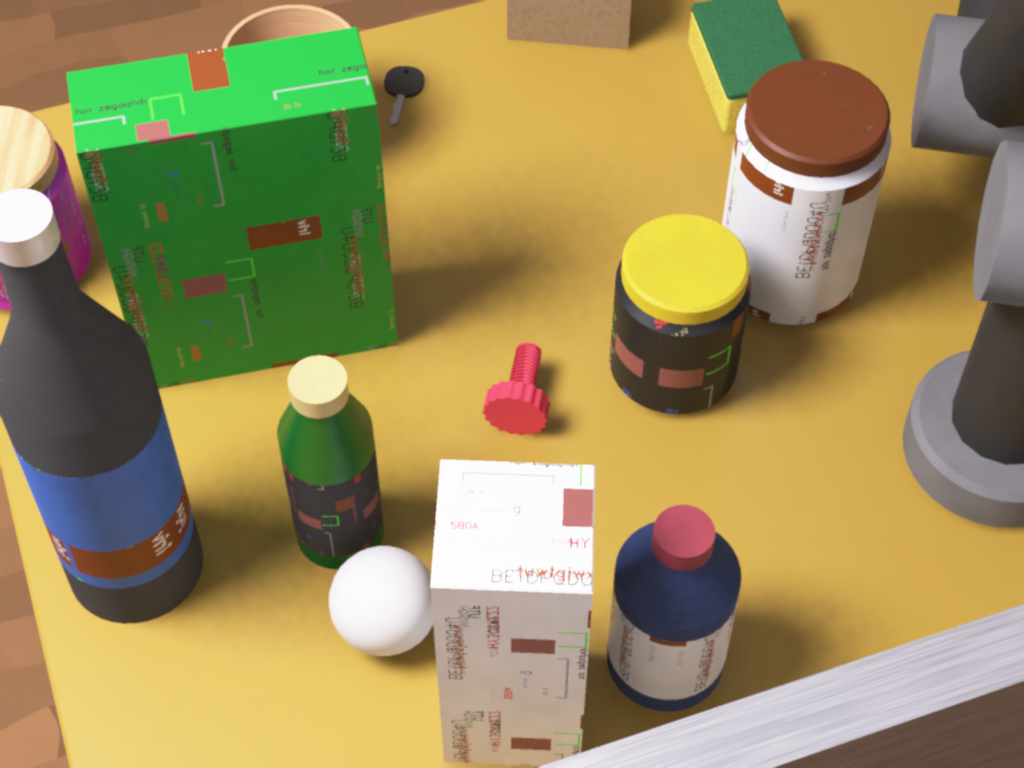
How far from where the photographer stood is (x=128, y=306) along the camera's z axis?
1021 mm

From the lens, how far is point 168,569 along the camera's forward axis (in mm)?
971

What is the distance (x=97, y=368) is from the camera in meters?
0.836

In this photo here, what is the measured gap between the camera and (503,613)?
812mm

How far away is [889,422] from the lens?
1.076 meters

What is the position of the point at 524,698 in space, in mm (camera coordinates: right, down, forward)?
(6, 154, 882)

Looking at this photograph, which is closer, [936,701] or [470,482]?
[936,701]

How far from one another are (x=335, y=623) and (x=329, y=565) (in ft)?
0.198

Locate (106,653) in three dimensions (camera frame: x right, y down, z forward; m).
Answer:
(-0.222, 0.148, 0.987)

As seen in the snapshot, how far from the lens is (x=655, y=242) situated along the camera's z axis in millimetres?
1023

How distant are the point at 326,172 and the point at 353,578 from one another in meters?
0.218

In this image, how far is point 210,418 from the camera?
107.7 centimetres

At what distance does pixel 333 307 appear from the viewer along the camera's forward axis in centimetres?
106.4

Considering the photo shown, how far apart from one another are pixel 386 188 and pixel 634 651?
0.398 metres

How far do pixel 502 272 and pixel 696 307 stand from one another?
18.4 cm

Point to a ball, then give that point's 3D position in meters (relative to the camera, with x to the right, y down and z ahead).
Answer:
(382,601), at (-0.068, 0.114, 0.943)

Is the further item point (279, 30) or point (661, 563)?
point (279, 30)

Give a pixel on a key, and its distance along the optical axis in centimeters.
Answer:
[403, 87], 123.2 centimeters
